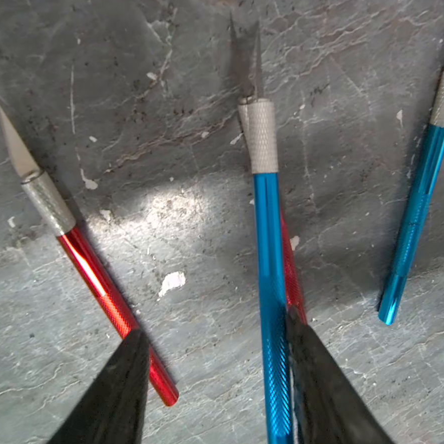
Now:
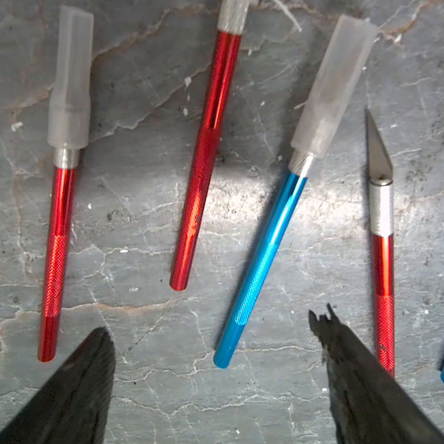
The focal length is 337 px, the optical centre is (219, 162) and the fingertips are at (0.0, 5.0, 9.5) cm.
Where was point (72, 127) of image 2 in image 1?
out of view
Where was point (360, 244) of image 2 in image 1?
[21, 264]
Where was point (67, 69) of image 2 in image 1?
out of view
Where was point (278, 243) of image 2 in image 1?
out of view
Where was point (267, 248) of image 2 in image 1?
out of view
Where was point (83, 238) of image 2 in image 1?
out of view
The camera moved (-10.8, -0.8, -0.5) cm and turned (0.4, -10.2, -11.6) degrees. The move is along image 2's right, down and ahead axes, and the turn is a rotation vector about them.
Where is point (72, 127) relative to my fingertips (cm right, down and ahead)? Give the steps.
Same point in image 1: out of view, so can't triangulate
Depth: about 10.8 cm
Right of the camera = (x - centre x) * depth / focal length = (72 - 219) * 10.8 / 337 = -4.7 cm
Down from the camera = (y - centre y) * depth / focal length = (127 - 162) * 10.8 / 337 = -1.1 cm
Offset = (right, down, depth) - fingertips = (-4.7, -1.1, 10.8) - (0.0, 5.0, 9.5) = (-4.7, -6.1, 1.3) cm
Would closing now pinch that exact spot? no
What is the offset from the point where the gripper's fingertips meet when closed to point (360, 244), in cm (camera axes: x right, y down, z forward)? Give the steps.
Same point in image 1: (21, 264)
Lens distortion: small
With the camera's turn undone = (21, 264) rotated by (-0.4, 10.2, 11.6) degrees = (79, 225)
Disparity in x = 79 - 360 = -281 px
Pixels from centre = 79 - 219 = -140 px
Depth = (focal length * move right - pixels from centre * move ahead) / disparity = (337 * (-10.8) - (-140) * (-0.5)) / (-281) = (-3639.6 - 70) / (-281) = -3709.6 / (-281) = 13.2 cm
Right of the camera: about 5.5 cm
Down from the camera: about 3.0 cm
Offset = (right, down, depth) - fingertips = (5.5, 3.0, 13.2) - (0.0, 5.0, 9.5) = (5.5, -2.0, 3.7) cm
Would closing now pinch that exact spot? no
